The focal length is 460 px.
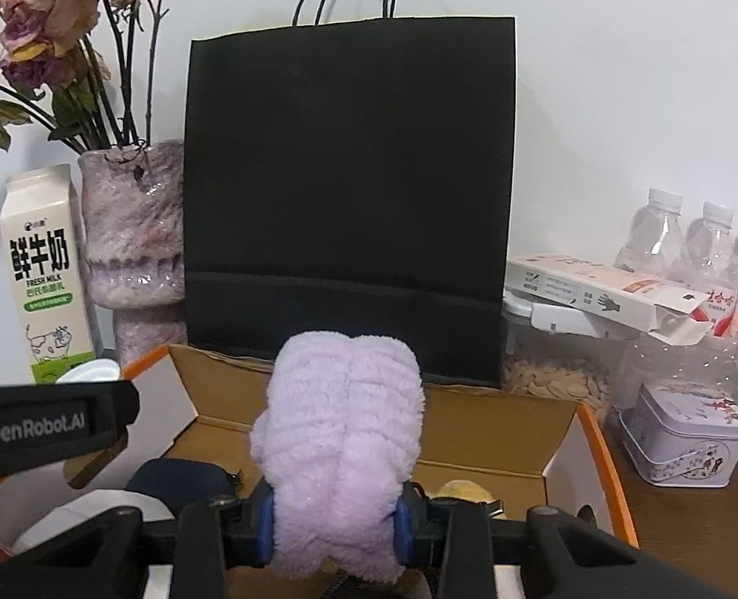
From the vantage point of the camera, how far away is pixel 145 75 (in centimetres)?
42.8

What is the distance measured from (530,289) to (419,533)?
0.270 m

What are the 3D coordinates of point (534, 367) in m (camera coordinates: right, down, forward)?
(0.129, 0.049, 0.338)

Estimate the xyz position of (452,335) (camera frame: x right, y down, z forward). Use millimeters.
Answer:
(60, 25, 323)

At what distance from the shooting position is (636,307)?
0.874 feet

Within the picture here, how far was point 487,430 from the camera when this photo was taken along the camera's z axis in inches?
12.12

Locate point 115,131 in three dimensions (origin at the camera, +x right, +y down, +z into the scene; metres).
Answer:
(-0.229, -0.166, 0.360)

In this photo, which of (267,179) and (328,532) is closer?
(328,532)

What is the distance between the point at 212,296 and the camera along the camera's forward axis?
0.361 m

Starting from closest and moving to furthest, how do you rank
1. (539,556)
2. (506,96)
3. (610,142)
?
(539,556) → (506,96) → (610,142)

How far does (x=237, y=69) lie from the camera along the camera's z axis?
0.311 m

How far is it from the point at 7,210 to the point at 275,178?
0.842 feet

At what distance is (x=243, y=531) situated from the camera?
85mm

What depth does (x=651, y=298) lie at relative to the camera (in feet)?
0.869

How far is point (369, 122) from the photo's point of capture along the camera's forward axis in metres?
0.300

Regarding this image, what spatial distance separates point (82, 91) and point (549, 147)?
40.1cm

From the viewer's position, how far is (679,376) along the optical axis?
0.351m

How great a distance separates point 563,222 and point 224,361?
0.322m

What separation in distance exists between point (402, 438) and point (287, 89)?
0.902ft

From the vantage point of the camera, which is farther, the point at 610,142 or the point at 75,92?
the point at 610,142

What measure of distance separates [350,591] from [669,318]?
25.7 cm

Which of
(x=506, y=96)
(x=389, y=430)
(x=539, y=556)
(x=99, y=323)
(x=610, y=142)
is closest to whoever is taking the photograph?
(x=539, y=556)

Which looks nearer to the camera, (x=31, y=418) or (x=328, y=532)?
(x=31, y=418)
